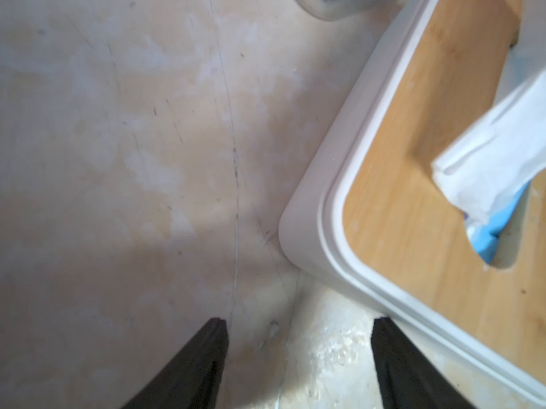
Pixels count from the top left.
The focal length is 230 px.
(1) i need the depth for the point at <175, 286>
Reply in plain English.
Solution: The estimated depth of the point at <175, 286> from the camera is 0.112 metres.
(2) From where this photo was taken, how far away is the point at <496, 353>? Reply in plain English.
Solution: Measured from the camera, the point at <496, 353> is 0.071 metres away.
(3) What is the Euclidean distance between the point at <496, 353> and the point at <95, 186>? Reply in plain English.
Solution: From the point at <496, 353> to the point at <95, 186> it is 0.170 metres.
(4) Measure the point at <416, 201> to the point at <361, 394>, straight line. Reply in plain English.
Solution: A string stretched from the point at <416, 201> to the point at <361, 394> would measure 0.105 metres.
(5) Where along the depth axis is the point at <416, 201>, counting from the camera? Reply in plain English.
Solution: The estimated depth of the point at <416, 201> from the camera is 0.075 metres.
(6) How far into the scene is the point at <361, 394>, counting from the camera? Reply in plain English.
Solution: Relative to the camera, the point at <361, 394> sits at a depth of 0.118 metres.
